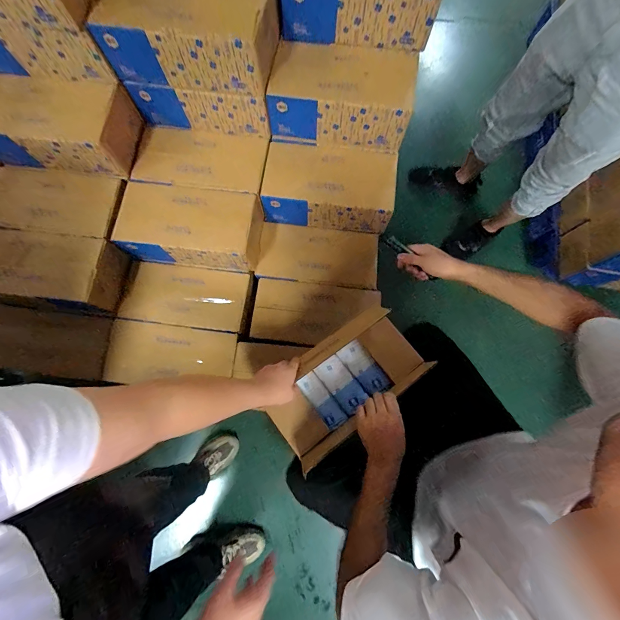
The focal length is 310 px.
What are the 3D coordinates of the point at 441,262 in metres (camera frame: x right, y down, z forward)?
(0.280, -0.100, 0.662)

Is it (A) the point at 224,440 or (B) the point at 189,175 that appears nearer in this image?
(B) the point at 189,175

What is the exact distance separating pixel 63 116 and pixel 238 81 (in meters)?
0.402

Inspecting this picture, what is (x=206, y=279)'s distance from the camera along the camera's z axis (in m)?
0.840

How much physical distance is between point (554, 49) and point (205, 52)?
0.680m

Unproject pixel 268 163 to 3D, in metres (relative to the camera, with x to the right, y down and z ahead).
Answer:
(-0.109, -0.382, 0.811)

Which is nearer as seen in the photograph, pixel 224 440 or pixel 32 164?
pixel 32 164

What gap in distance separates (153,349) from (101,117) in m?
0.553

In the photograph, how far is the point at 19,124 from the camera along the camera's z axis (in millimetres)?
670

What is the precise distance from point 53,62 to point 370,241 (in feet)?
2.586

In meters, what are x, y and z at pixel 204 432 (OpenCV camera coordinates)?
(-0.360, 0.416, 1.058)

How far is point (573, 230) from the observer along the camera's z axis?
1.008 meters

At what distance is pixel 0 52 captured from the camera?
64.1 cm

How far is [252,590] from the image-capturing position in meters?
0.427

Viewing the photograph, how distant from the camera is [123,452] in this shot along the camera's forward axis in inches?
13.22

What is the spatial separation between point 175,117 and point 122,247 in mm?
347

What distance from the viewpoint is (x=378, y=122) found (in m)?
0.709

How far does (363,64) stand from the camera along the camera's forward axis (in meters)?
0.683

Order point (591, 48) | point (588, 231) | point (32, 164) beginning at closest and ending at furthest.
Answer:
point (591, 48)
point (32, 164)
point (588, 231)

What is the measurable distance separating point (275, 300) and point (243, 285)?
0.317ft

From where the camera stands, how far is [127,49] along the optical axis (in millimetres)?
624

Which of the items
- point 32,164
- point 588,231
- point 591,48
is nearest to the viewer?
point 591,48
